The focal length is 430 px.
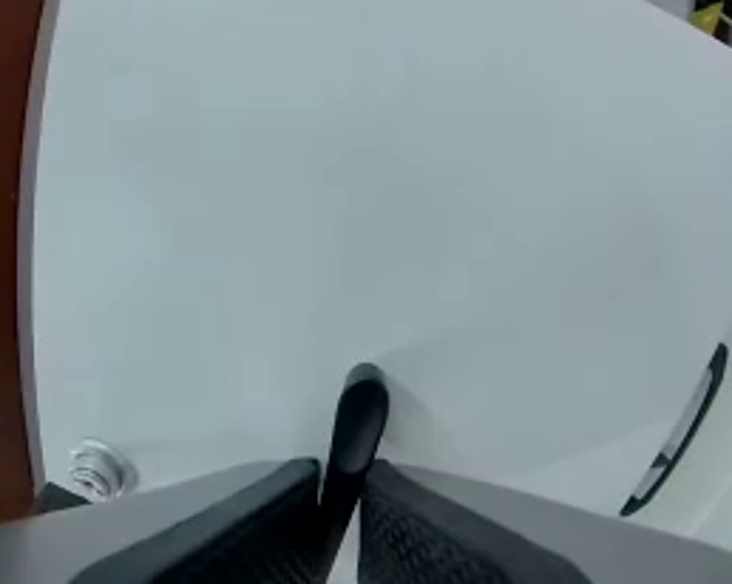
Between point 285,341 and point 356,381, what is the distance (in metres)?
0.019

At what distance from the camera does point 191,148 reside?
0.288 ft

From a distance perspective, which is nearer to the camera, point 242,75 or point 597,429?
point 242,75

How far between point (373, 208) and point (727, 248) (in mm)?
97

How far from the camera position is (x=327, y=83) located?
84 mm

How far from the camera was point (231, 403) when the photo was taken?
0.106 meters

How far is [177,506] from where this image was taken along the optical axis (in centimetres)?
7.6

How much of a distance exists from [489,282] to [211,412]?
77 millimetres

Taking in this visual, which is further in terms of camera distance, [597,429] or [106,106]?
[597,429]

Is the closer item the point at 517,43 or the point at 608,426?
the point at 517,43

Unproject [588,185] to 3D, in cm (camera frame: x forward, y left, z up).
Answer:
(9.2, -5.2, 2.4)

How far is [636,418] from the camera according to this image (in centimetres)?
11.1

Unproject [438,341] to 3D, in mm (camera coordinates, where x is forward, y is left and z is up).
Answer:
(102, -17, -12)

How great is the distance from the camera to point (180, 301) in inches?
3.85

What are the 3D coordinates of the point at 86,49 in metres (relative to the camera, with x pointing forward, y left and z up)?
(0.078, 0.065, 0.056)

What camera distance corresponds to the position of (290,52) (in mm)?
81

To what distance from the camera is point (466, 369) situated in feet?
0.343

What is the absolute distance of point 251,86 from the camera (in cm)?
8.3

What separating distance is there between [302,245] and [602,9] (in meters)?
0.087

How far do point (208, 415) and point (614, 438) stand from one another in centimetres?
11.2
